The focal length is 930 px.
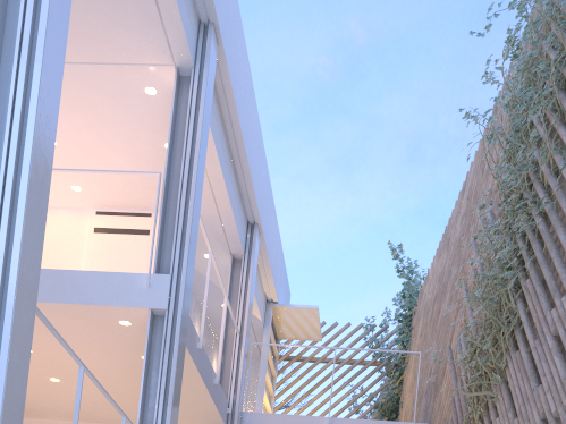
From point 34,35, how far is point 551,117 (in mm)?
2056

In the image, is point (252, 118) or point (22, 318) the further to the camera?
point (252, 118)

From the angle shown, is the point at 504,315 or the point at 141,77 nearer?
the point at 504,315

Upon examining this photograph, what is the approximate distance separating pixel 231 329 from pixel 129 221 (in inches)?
36.9

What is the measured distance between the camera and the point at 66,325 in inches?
192

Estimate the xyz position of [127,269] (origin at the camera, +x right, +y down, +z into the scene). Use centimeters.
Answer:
(-96, 32, 619)

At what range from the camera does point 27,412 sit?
633 cm

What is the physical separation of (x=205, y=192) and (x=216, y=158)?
0.37 metres

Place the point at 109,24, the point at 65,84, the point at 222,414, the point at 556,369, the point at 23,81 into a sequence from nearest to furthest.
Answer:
the point at 23,81 → the point at 556,369 → the point at 109,24 → the point at 65,84 → the point at 222,414

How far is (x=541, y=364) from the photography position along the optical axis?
3529 millimetres

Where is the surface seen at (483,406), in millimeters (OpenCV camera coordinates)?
(930, 824, 4394)

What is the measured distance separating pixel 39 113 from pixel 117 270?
3420 mm

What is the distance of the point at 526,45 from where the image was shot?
207 inches

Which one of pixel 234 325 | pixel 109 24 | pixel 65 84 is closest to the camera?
pixel 109 24

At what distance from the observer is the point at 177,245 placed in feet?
15.5

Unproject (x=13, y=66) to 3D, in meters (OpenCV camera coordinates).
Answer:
(-0.74, -0.36, 2.98)

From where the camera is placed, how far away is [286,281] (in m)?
8.42

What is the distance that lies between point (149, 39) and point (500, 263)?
74.7 inches

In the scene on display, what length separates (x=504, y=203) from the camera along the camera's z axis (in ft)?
15.2

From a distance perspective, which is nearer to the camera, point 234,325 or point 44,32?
point 44,32

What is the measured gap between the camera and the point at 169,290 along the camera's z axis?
462cm

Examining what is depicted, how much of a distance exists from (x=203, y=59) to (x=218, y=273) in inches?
44.2

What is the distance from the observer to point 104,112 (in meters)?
5.52
